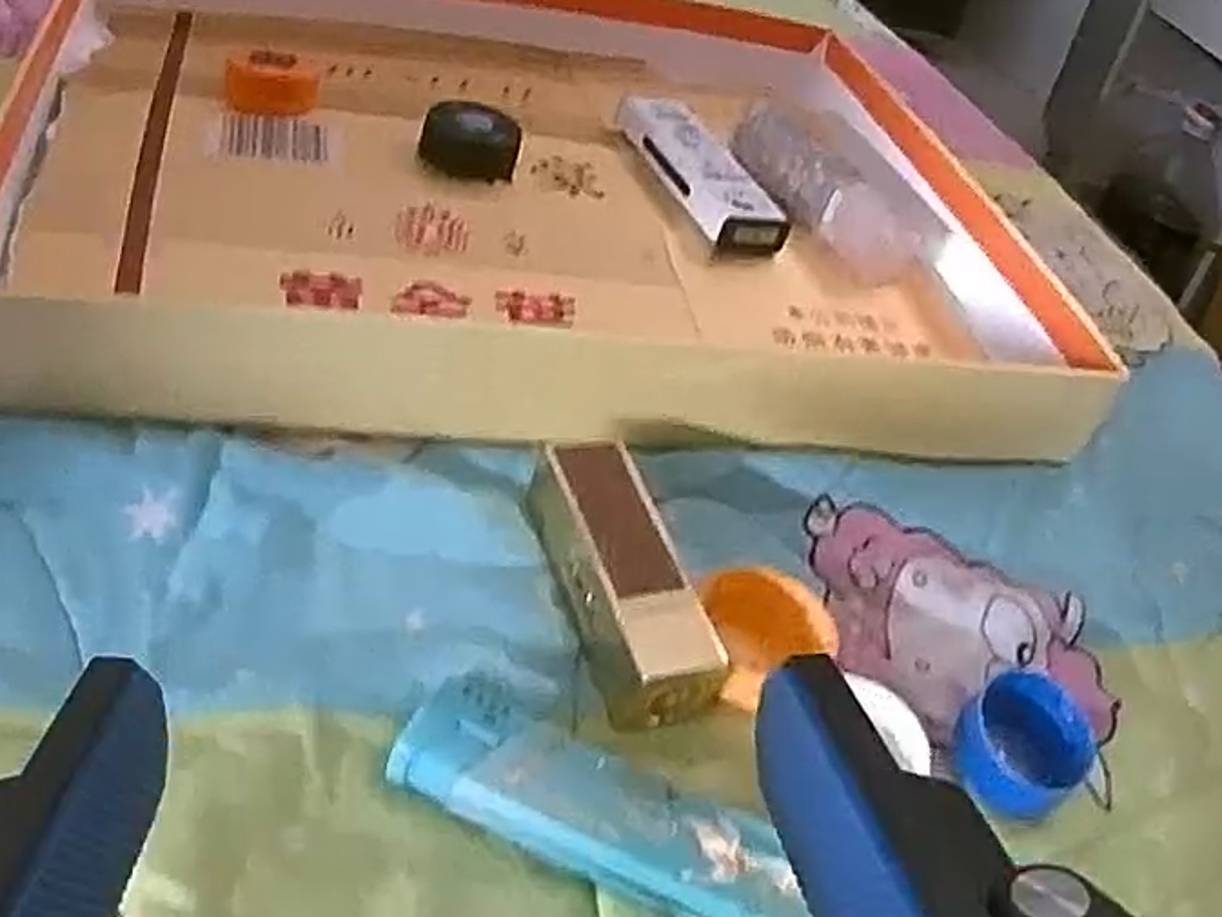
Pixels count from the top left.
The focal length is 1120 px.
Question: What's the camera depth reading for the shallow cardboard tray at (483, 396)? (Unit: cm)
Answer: around 23.9 centimeters

